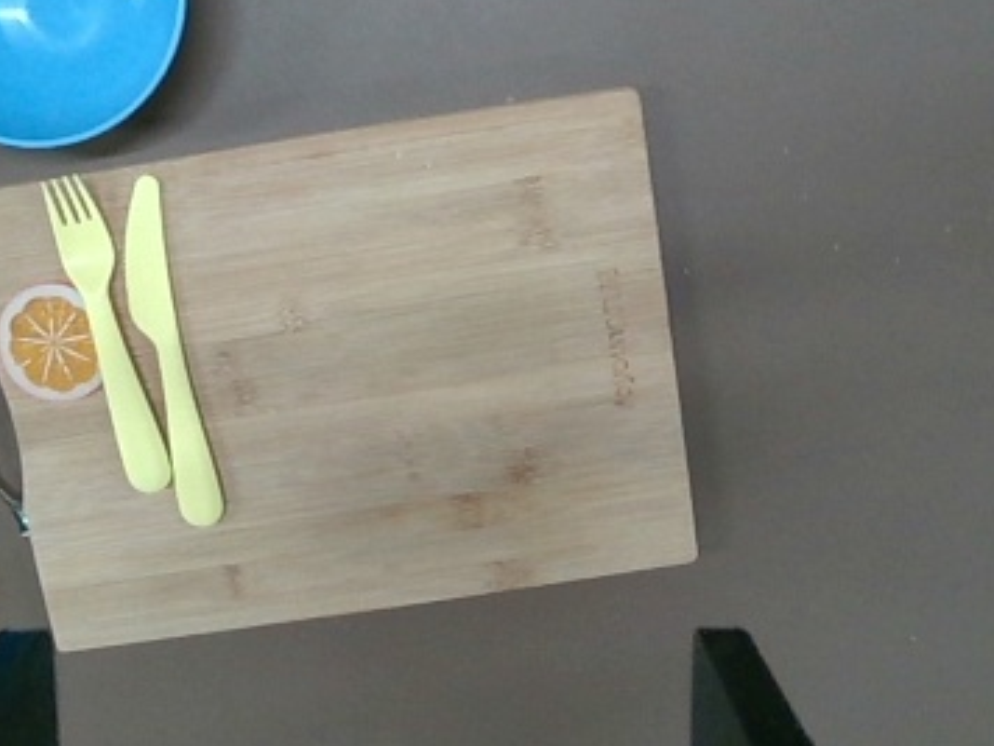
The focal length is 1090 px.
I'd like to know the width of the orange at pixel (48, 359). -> roughly 4.4cm
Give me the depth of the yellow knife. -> roughly 51.3cm
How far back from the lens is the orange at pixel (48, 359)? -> roughly 51.9cm
